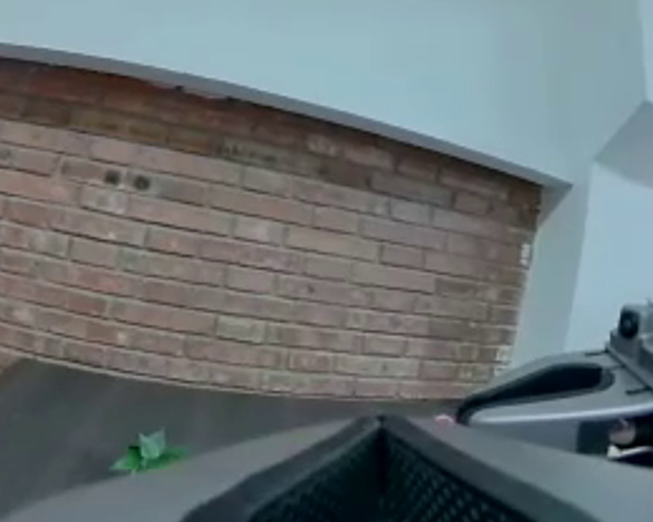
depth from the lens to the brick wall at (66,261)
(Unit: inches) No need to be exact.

32 in.

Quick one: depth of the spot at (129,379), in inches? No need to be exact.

34 in.

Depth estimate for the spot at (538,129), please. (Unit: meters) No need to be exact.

0.85 m.

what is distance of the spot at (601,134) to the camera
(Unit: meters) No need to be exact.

0.80 m.

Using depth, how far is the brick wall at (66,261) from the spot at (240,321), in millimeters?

430 mm.

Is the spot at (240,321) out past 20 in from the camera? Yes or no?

Yes.

